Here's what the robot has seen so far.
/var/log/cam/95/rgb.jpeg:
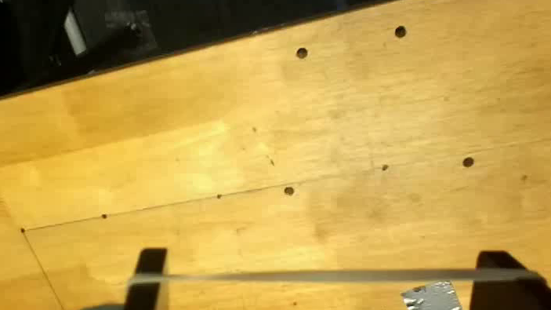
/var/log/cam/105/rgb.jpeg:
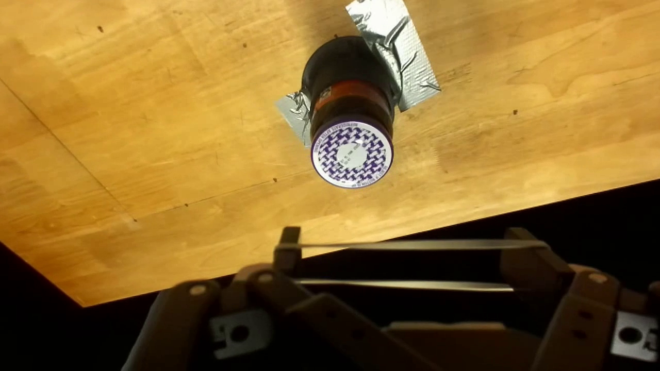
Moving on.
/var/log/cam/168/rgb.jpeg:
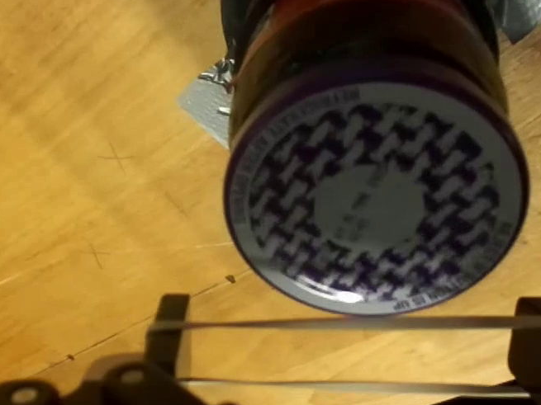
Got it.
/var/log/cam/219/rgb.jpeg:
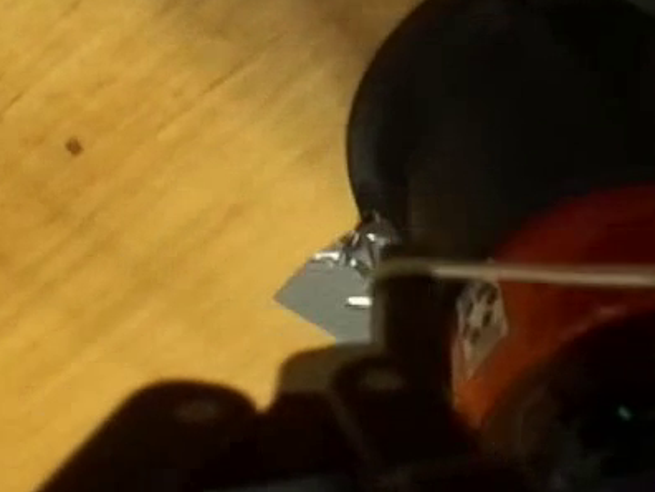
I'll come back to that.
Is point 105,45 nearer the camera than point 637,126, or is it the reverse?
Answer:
point 637,126
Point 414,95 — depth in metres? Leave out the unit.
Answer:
0.263
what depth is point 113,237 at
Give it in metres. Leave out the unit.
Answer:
0.307
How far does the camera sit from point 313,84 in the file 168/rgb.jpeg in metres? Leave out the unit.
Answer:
0.131
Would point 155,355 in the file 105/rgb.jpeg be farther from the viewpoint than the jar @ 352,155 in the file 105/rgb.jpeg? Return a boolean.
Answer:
False
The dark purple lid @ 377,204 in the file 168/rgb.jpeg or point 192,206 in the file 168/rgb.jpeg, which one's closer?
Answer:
dark purple lid @ 377,204 in the file 168/rgb.jpeg
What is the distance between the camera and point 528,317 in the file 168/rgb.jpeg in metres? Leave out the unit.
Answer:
0.152
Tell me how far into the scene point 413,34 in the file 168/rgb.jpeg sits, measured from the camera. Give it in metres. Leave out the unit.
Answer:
0.146
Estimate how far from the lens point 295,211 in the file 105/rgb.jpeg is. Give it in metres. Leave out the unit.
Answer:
0.530
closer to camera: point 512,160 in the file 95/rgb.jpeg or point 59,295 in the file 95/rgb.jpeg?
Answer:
point 512,160 in the file 95/rgb.jpeg
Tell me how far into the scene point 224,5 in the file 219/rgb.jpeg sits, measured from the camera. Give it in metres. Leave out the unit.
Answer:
0.265
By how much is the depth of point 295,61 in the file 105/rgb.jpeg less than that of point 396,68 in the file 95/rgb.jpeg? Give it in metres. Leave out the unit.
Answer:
0.101
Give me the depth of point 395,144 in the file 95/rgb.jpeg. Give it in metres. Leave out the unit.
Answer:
0.528
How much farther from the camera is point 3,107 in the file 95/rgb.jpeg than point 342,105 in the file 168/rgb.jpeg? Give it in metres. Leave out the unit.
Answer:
0.420
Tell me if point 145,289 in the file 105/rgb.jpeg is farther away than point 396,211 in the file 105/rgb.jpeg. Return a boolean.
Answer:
True
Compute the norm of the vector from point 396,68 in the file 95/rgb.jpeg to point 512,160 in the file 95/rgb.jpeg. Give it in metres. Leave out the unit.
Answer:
0.131
